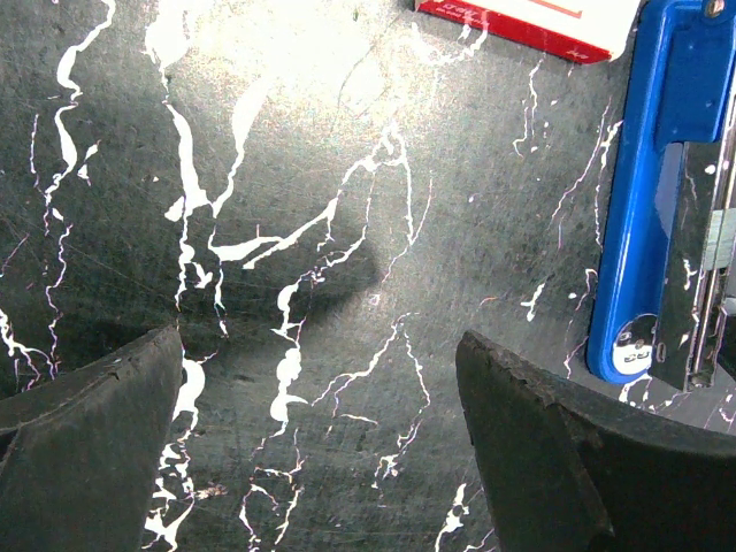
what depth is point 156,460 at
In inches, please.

4.9 in

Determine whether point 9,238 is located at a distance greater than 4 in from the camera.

yes

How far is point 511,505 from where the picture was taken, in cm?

10.9 cm

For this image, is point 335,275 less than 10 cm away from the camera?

no

